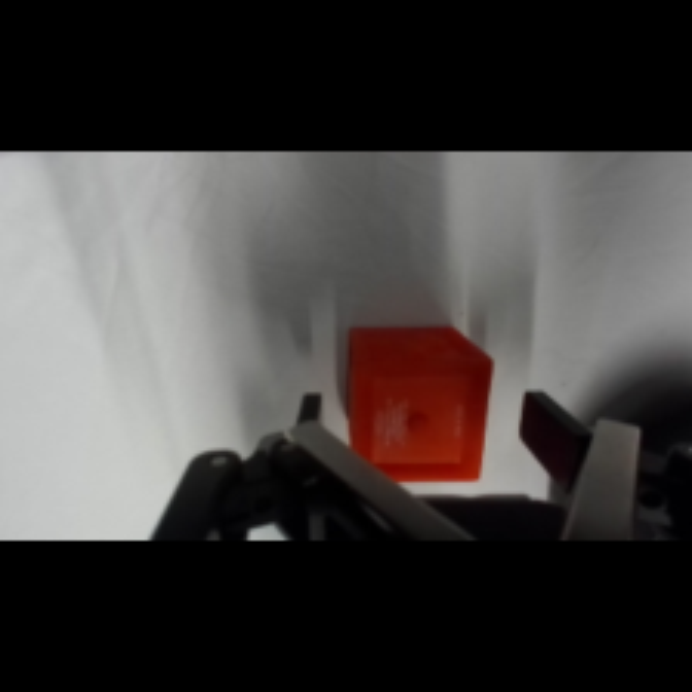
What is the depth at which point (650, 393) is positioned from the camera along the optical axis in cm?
20.6

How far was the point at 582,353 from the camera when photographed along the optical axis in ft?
0.651

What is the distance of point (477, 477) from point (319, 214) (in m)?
0.138

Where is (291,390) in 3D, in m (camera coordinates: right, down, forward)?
(-0.030, 0.021, 0.200)

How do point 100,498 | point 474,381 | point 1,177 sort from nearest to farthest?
point 474,381
point 1,177
point 100,498

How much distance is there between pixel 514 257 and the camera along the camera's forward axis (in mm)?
184

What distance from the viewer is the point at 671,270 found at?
188 mm

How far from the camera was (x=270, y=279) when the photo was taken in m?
0.184

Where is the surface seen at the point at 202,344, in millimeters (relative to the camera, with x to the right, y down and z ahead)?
(-74, -3, 191)

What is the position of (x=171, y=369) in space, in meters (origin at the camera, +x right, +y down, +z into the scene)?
(-0.092, 0.010, 0.194)

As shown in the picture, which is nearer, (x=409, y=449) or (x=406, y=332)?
(x=409, y=449)

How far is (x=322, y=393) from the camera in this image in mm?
201

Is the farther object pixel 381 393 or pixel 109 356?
pixel 109 356

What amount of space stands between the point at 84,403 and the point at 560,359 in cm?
25.4

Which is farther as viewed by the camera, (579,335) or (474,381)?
(579,335)

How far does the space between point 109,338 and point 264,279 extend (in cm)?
8.5

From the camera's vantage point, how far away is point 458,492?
22.1 centimetres

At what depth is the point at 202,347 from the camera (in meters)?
0.192

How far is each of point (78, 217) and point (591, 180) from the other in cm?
24.0

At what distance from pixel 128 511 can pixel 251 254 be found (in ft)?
0.545

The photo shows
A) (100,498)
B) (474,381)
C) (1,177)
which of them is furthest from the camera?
(100,498)

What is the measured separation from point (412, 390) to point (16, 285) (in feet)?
0.639

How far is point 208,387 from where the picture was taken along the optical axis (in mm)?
198
